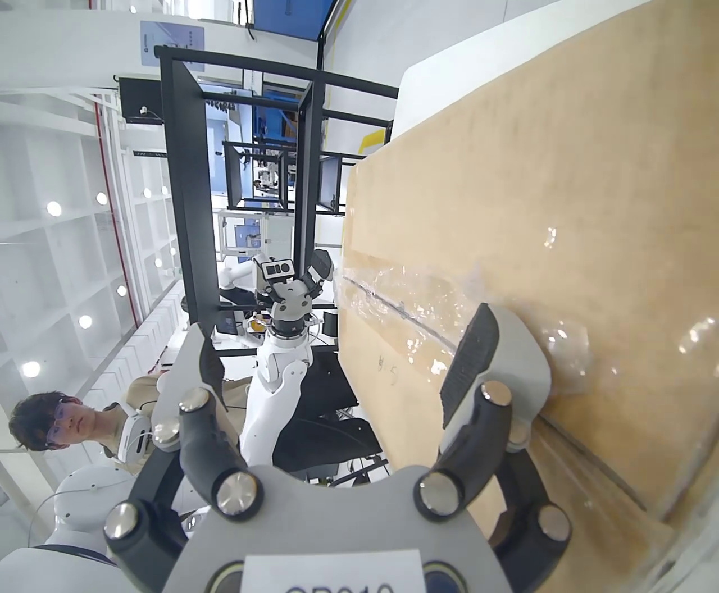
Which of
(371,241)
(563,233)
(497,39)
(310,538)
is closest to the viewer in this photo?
(310,538)

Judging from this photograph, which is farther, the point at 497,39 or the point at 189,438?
the point at 497,39

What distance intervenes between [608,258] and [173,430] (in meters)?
0.12

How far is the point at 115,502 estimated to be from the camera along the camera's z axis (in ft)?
1.39

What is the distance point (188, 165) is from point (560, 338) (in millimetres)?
837

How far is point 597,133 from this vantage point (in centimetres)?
6.2

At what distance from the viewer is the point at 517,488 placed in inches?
2.66

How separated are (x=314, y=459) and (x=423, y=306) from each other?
3.162 feet

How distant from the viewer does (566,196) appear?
2.81 inches

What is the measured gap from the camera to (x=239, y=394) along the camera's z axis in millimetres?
979

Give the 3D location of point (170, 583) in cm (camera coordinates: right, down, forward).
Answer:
(-3.1, 4.9, 4.2)

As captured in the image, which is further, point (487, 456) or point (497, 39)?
point (497, 39)

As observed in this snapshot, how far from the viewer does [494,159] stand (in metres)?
0.10

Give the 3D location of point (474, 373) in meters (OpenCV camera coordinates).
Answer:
(0.035, 0.023, 0.077)

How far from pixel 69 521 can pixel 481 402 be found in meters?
0.65

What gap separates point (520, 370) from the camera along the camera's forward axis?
0.07m

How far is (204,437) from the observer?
2.57 inches

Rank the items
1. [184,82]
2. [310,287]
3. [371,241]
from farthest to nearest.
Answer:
[184,82] > [310,287] > [371,241]

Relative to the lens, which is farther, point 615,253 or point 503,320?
point 503,320

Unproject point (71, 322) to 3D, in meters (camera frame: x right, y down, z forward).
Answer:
(-3.860, 0.380, 3.526)

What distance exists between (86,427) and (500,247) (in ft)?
3.85

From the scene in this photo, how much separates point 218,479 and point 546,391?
0.275ft

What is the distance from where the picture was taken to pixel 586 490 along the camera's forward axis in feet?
0.23
